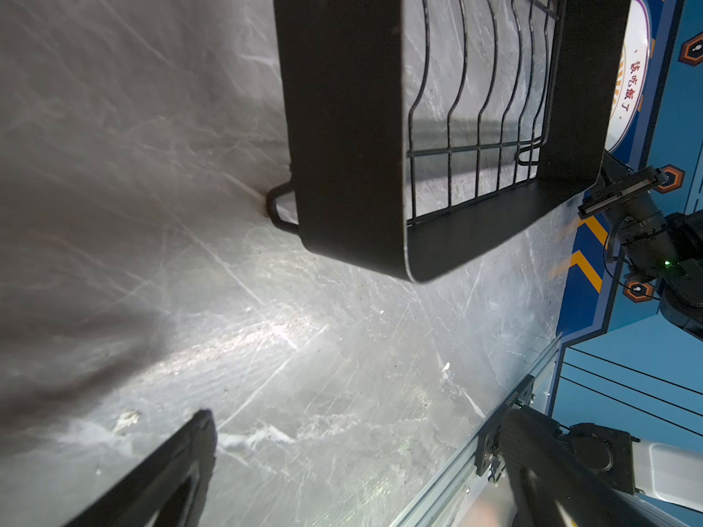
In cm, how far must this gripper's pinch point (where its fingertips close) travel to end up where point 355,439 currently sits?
13.0

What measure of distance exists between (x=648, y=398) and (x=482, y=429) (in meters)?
0.45

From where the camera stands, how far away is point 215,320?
0.410 feet

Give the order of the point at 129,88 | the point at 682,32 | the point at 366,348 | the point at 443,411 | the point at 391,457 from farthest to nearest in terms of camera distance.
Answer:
the point at 682,32, the point at 443,411, the point at 391,457, the point at 366,348, the point at 129,88

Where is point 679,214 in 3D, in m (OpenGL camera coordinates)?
(0.463, 0.065, -0.398)

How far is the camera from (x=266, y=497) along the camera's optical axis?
163 millimetres

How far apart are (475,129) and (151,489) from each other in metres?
0.26

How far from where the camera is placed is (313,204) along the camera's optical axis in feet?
0.32

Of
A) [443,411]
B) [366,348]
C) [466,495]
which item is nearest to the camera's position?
[366,348]

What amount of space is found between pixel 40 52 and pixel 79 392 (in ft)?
0.31

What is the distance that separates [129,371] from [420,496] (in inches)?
12.13

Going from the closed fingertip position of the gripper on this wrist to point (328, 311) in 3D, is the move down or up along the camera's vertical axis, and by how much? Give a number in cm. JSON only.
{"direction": "up", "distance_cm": 2.4}

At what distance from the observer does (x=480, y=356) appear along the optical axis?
33.8 cm

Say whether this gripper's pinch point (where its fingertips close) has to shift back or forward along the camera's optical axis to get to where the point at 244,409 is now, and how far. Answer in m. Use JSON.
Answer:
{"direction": "forward", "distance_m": 0.048}

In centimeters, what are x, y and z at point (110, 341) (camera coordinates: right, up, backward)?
(-8.1, -2.4, -10.3)

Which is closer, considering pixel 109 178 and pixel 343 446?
pixel 109 178

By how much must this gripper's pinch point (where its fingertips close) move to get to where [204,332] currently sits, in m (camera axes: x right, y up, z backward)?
(-0.062, 0.023, -0.028)

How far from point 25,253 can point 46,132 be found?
32 millimetres

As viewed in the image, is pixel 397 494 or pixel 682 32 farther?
pixel 682 32

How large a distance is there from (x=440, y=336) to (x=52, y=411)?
0.24 metres

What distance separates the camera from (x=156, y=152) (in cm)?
10.0

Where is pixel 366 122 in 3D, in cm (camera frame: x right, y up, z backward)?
(0.4, 3.2, -7.2)

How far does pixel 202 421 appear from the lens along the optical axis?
0.09 metres

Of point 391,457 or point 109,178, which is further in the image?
point 391,457

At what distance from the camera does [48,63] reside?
0.08 m

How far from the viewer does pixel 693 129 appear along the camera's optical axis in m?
0.48

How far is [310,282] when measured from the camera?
0.503 ft
